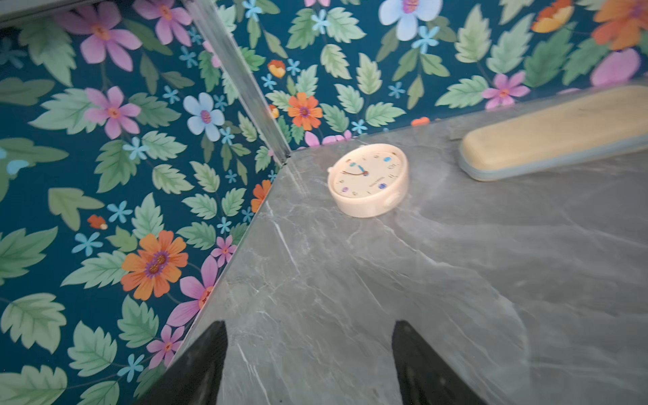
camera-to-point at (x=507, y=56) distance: 362 millimetres
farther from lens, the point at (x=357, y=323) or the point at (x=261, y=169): the point at (x=261, y=169)
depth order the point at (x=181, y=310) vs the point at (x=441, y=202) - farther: the point at (x=181, y=310)
